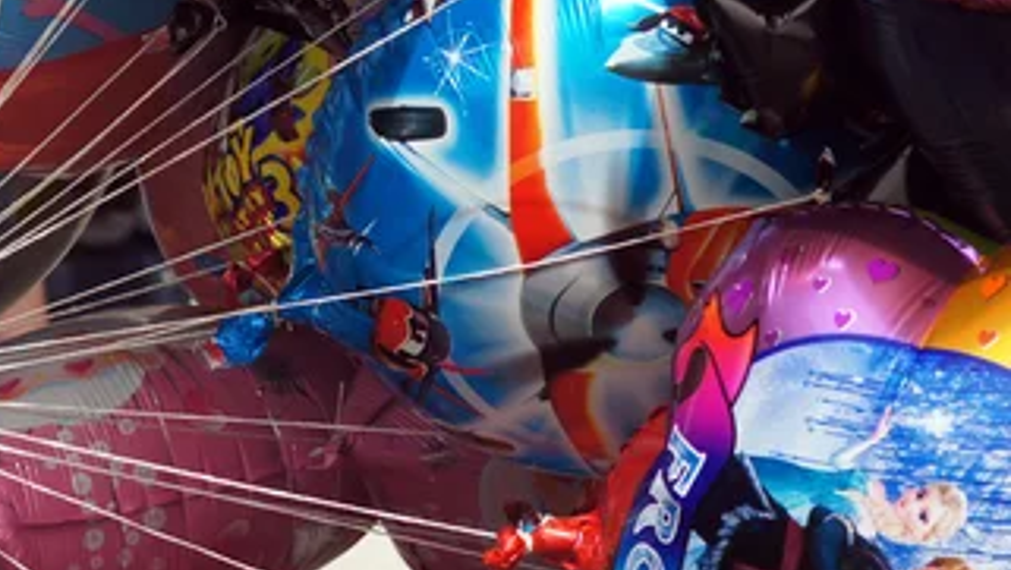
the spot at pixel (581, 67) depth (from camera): 2.72 metres
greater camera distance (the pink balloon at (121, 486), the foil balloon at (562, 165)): The pink balloon
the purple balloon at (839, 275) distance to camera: 2.54 metres
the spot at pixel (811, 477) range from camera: 2.49 metres
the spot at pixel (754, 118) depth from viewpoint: 2.65 metres
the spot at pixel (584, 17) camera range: 2.73 metres
